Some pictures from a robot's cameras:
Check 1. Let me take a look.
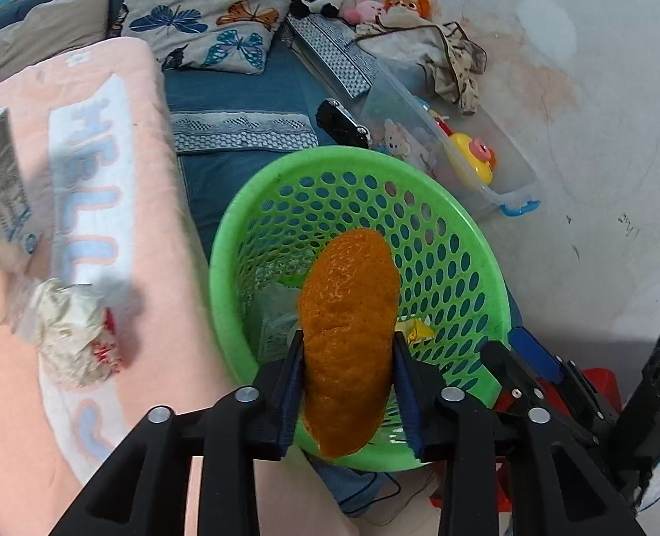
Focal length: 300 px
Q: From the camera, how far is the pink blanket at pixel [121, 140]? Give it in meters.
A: 0.197
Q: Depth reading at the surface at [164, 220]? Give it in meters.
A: 0.188
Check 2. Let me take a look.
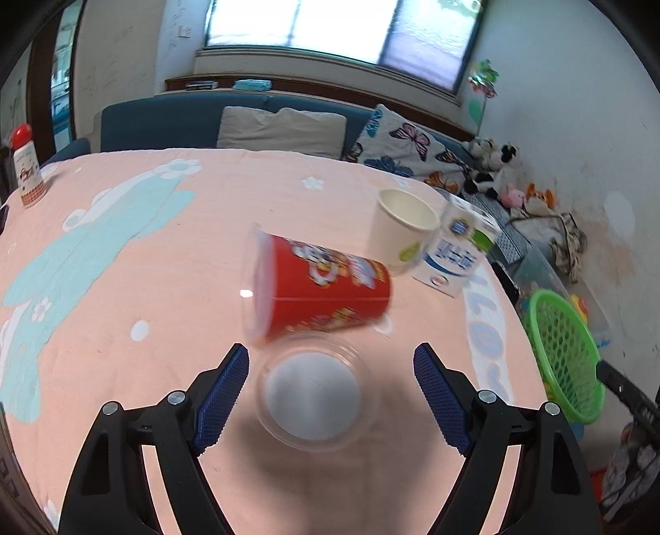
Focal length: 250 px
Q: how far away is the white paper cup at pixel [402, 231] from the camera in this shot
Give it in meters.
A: 0.238
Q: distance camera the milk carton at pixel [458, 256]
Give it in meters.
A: 0.261
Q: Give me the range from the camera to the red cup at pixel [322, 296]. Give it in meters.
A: 0.170
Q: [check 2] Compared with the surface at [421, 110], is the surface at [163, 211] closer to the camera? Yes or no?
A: Yes
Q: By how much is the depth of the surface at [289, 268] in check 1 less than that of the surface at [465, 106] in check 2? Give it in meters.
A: 0.939
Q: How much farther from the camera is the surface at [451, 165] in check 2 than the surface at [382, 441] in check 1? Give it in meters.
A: 0.897
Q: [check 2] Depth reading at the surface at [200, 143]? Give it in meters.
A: 1.001
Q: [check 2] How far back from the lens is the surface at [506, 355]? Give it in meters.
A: 0.251
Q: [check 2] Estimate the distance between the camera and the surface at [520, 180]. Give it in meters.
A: 0.971
